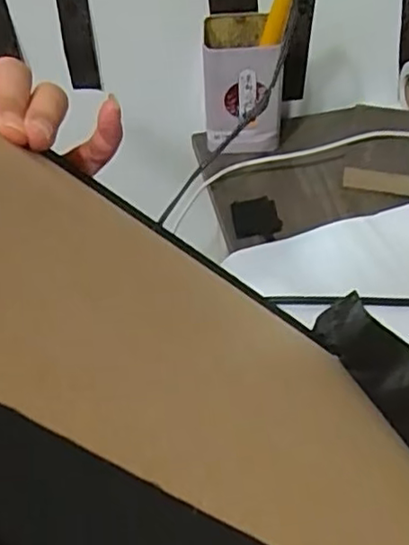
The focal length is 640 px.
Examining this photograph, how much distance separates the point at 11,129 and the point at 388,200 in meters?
0.403

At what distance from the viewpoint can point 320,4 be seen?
58.5 cm

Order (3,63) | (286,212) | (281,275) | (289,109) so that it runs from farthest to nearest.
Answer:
(289,109) > (286,212) > (281,275) > (3,63)

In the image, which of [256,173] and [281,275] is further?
[256,173]

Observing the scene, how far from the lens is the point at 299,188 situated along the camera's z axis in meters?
0.600

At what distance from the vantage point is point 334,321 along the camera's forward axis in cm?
35.4

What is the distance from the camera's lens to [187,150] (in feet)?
2.299

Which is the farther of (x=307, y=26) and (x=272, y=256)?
(x=307, y=26)

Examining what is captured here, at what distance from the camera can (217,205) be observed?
1.952 feet

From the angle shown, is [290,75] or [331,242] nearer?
[331,242]

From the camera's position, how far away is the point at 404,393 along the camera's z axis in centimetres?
28.2

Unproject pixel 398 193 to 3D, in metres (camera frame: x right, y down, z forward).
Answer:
(0.178, -0.073, 0.574)

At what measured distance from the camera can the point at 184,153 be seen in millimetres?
704

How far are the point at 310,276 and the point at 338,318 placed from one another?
175 mm

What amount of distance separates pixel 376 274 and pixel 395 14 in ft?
0.901

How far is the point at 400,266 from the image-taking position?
51.9 cm

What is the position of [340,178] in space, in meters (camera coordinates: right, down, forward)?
(0.129, -0.089, 0.595)

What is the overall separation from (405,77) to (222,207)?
0.777 ft

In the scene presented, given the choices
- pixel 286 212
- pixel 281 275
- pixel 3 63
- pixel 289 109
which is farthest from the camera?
pixel 289 109

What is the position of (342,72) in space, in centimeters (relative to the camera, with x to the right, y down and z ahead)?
(14.4, -20.9, 65.5)

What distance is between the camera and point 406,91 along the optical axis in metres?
0.655

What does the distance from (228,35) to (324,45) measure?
102 mm

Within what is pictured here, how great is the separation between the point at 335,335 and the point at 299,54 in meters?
0.374
